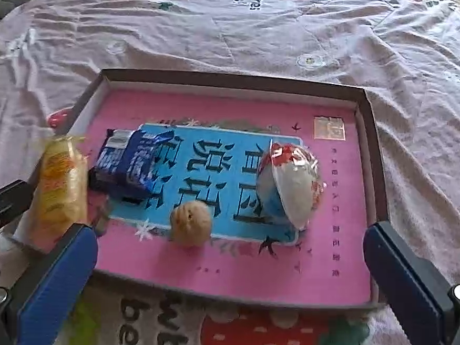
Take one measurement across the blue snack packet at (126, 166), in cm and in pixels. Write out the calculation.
Actual size ≈ 6.6 cm
Endpoints: (115, 197), (140, 130)
Size in pixels = √((140 − 115)² + (197 − 130)²) = 72 px
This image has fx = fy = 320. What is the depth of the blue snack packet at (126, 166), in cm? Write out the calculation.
Distance = focal length × actual size ÷ size in pixels = 320 × 6.6 ÷ 72 = 29.3 cm
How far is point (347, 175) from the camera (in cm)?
28.2
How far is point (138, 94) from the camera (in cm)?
36.9
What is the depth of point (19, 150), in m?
0.315
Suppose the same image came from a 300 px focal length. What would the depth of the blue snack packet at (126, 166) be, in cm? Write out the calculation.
Distance = focal length × actual size ÷ size in pixels = 300 × 6.6 ÷ 72 = 27.5 cm
